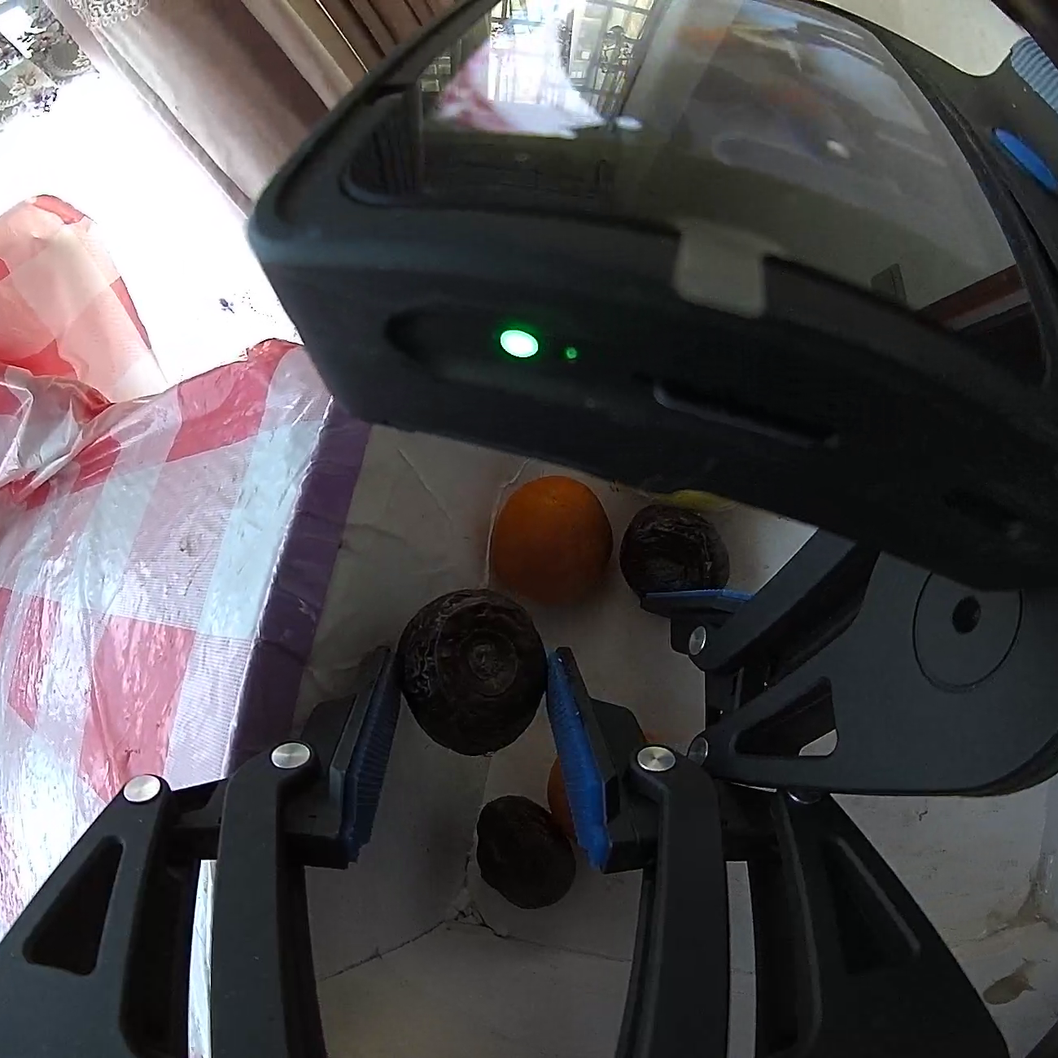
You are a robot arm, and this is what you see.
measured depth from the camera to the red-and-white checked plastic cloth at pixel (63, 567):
16.5 centimeters.
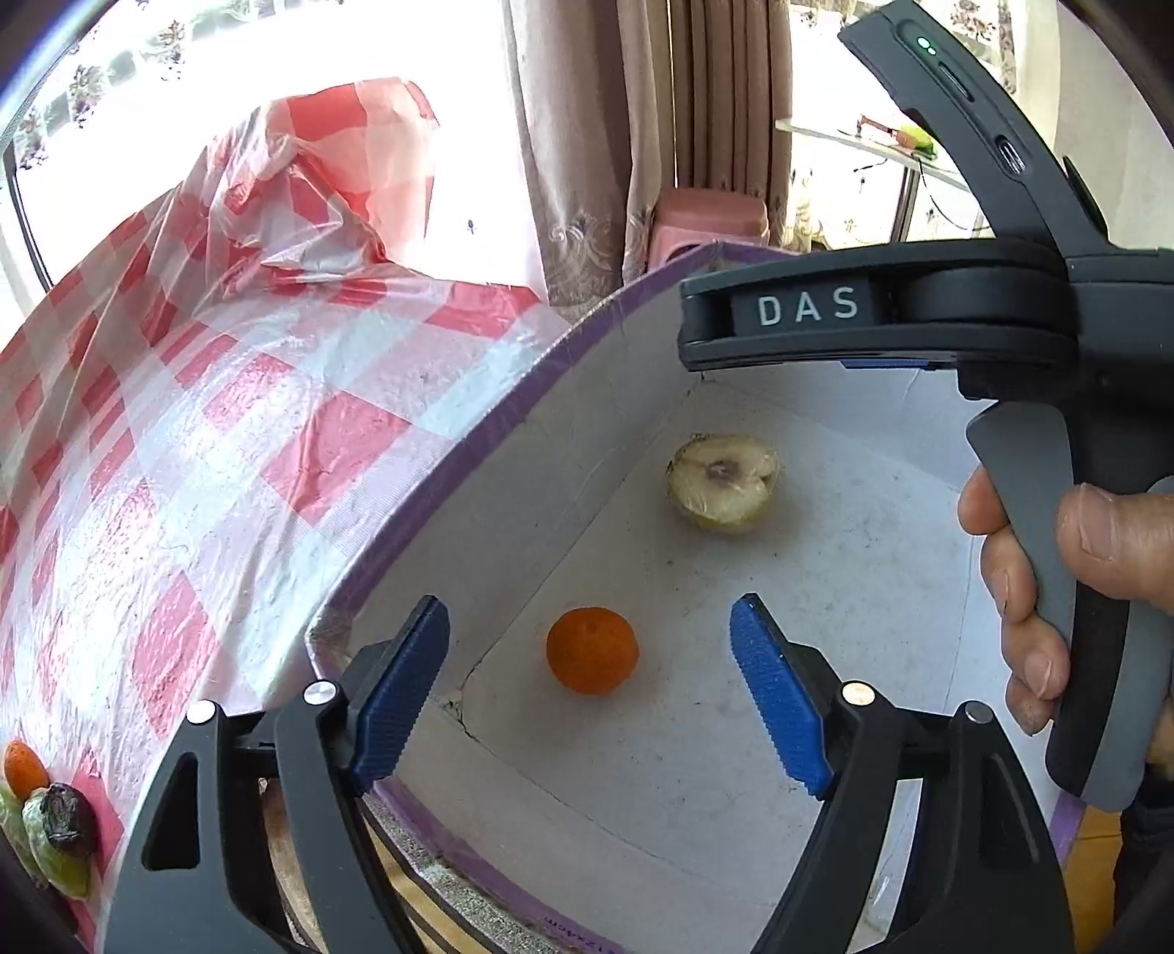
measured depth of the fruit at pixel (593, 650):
18.4 centimeters.
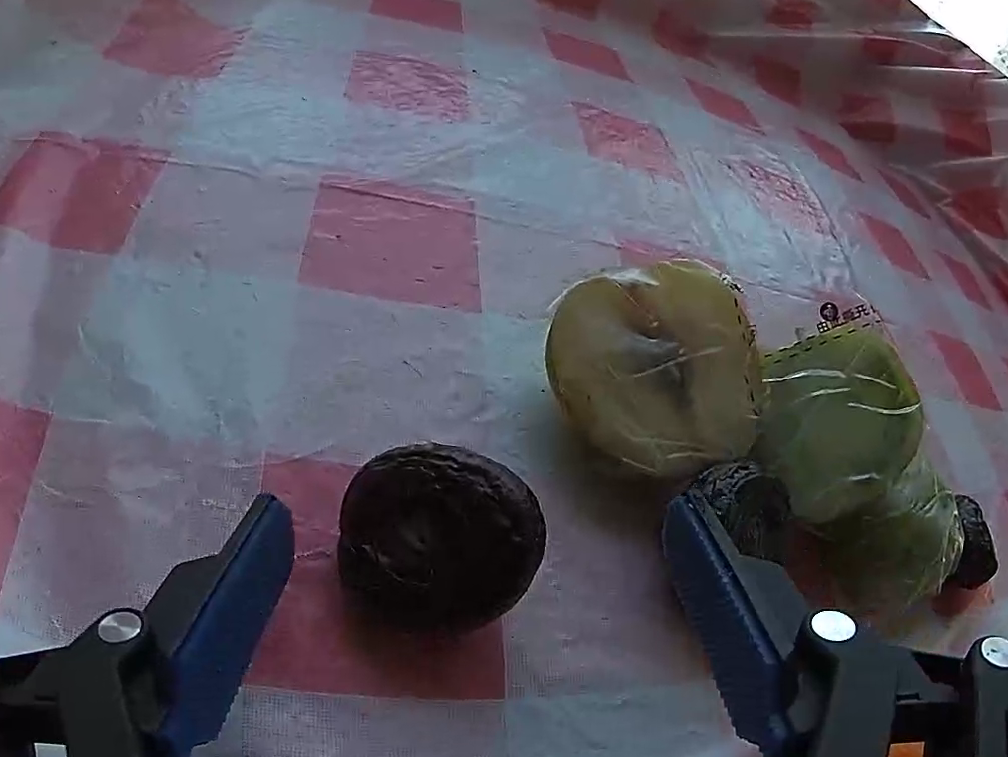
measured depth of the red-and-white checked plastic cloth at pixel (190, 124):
20.4 centimeters.
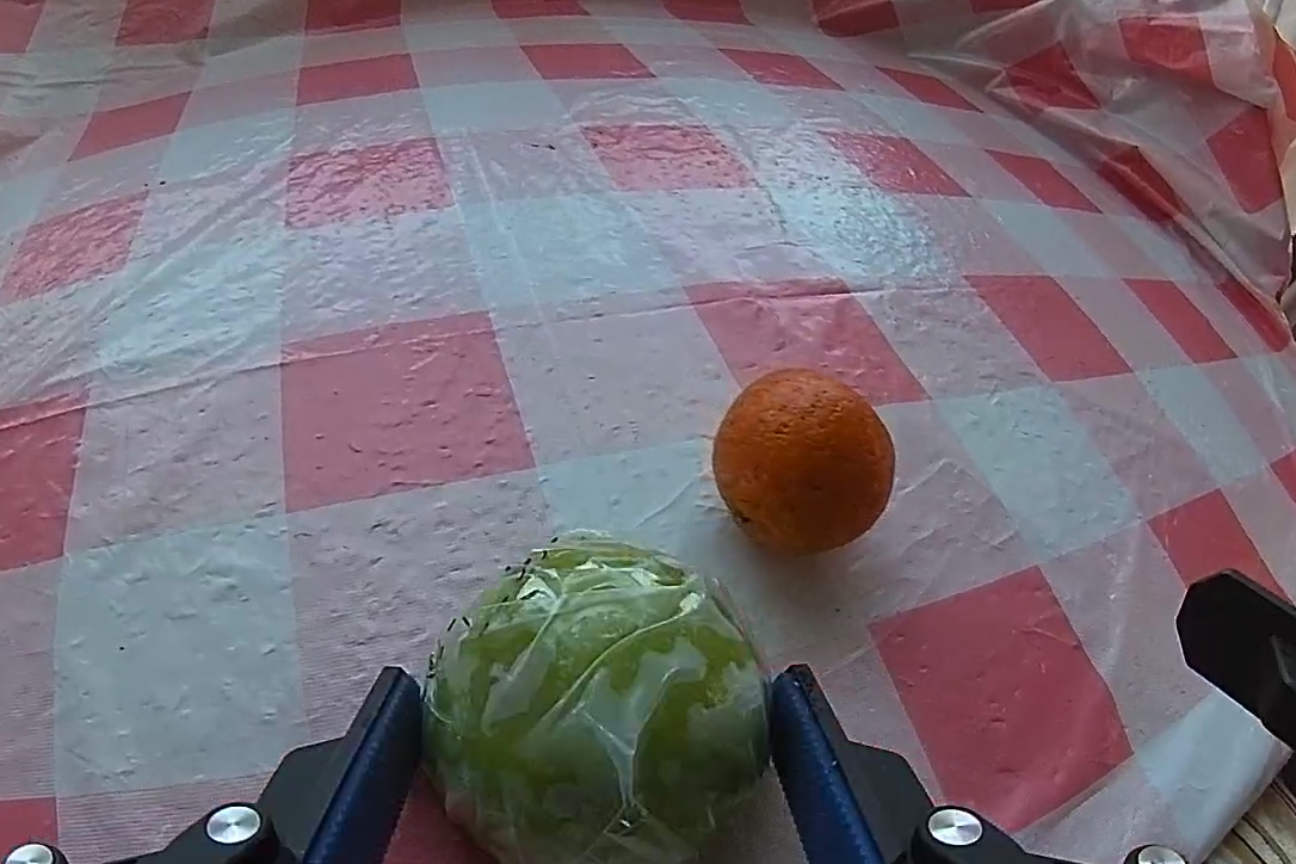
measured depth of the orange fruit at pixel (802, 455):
13.2 centimeters.
